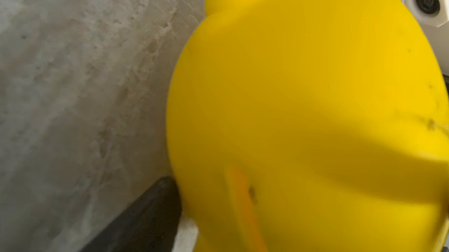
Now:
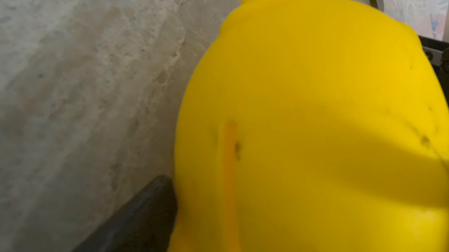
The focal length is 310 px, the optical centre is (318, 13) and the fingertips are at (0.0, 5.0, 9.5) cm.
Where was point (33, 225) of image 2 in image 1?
[17, 186]
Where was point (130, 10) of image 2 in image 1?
out of view
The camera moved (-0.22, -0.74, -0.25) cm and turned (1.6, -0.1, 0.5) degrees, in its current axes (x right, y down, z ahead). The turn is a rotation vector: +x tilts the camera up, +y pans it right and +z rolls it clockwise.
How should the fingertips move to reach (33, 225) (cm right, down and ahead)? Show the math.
Match in image 1: (17, 186)
Lens distortion: small, but non-square pixels can throw off triangulation
Estimated depth ~ 8.2 cm
Right of the camera ~ -7.6 cm
Down from the camera ~ 5.3 cm
From the fingertips = (right, down, depth) - fingertips = (-7.6, 5.3, 8.2) - (0.0, 5.0, 9.5) = (-7.6, 0.3, -1.3) cm
Between the fingers? no
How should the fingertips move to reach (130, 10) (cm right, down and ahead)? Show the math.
Match in image 1: out of view, so can't triangulate
Estimated depth ~ 11.4 cm
Right of the camera = (x - centre x) * depth / focal length = (130 - 318) * 11.4 / 310 = -6.9 cm
Down from the camera = (y - centre y) * depth / focal length = (10 - 13) * 11.4 / 310 = -0.1 cm
From the fingertips = (right, down, depth) - fingertips = (-6.9, -0.1, 11.4) - (0.0, 5.0, 9.5) = (-6.9, -5.1, 1.9) cm
Between the fingers? no
